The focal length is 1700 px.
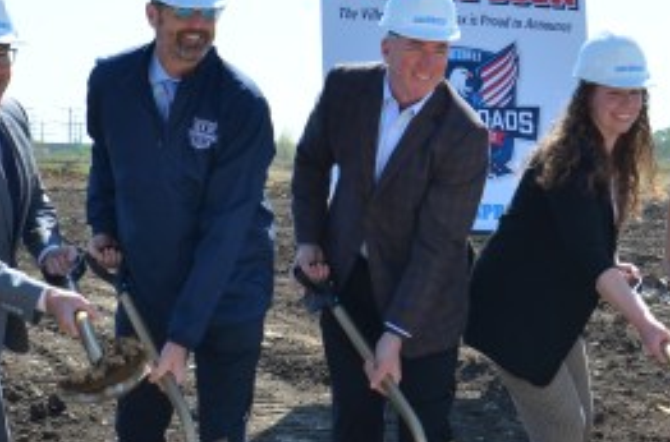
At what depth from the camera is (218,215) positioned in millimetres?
5367

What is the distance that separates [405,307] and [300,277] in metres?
0.42

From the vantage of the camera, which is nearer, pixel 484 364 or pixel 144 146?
pixel 144 146

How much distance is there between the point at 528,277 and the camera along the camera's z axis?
5815 mm

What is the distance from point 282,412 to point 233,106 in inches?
192

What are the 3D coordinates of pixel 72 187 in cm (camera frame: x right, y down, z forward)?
(-537, -68, 3492)

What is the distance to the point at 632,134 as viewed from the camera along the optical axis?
19.2ft

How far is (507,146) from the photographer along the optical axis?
35.1 feet

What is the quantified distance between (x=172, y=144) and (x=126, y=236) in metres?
0.36

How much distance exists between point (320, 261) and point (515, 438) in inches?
150

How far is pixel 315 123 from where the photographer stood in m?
5.90

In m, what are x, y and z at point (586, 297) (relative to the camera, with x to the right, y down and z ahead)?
(0.86, 0.26, 5.80)

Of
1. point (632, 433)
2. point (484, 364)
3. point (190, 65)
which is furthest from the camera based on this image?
point (484, 364)

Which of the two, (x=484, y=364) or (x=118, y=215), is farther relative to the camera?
(x=484, y=364)

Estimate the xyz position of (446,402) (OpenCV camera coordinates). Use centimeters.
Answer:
(38, 61, 578)

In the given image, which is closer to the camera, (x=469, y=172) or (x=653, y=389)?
(x=469, y=172)

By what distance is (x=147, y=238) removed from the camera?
5471 mm

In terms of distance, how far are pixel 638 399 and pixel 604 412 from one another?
1.61ft

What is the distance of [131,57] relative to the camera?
5.53 m

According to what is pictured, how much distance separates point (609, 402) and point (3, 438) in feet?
18.5

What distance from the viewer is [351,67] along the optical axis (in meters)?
5.83

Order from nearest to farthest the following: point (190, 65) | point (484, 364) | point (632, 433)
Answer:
1. point (190, 65)
2. point (632, 433)
3. point (484, 364)

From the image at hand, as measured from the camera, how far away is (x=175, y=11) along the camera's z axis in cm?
530
